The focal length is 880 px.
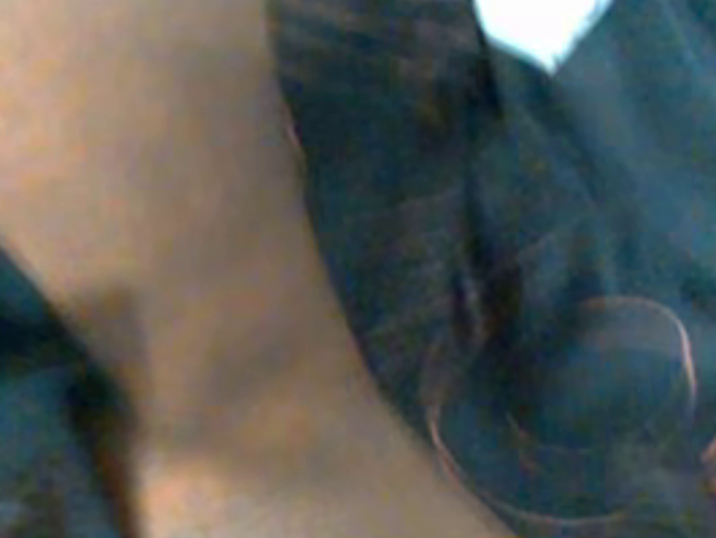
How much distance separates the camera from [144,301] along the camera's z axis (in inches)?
7.25

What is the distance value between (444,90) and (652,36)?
0.123 feet

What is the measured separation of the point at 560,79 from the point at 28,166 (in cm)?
11.6

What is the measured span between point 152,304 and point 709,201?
0.360ft

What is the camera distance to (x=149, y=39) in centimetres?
19.7

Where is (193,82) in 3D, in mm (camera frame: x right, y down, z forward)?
(-37, -42, 194)

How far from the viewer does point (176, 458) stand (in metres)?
0.178

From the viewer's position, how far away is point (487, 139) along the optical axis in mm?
157

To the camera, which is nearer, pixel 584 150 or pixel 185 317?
pixel 584 150

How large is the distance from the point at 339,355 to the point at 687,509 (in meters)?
0.106

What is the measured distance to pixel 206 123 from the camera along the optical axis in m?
0.192

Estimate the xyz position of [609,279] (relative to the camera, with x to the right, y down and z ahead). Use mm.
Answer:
(44, 2, 156)

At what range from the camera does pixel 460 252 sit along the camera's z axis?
6.42 inches

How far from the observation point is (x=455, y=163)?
0.523ft

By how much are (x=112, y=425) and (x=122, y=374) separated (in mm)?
10

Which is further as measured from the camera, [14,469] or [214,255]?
[214,255]

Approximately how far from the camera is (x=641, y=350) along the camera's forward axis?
157 millimetres

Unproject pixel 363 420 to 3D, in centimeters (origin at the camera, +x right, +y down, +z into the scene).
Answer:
(0.1, 3.0, 17.9)

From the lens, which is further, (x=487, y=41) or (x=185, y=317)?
(x=185, y=317)

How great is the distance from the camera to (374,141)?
166mm

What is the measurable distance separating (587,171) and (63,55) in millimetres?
120
